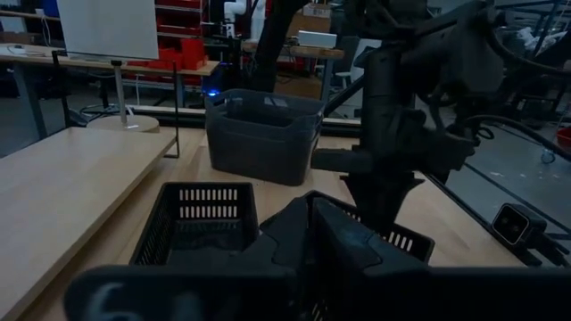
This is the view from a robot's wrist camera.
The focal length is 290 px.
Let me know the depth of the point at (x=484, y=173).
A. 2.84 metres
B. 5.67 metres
A. 2.84 metres
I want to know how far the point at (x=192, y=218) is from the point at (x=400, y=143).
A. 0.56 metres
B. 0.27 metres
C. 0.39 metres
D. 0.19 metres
B. 0.27 metres
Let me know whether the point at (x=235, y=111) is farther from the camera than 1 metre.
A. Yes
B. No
B. No
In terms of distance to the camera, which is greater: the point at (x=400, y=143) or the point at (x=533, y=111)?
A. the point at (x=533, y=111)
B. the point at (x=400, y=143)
A. the point at (x=533, y=111)
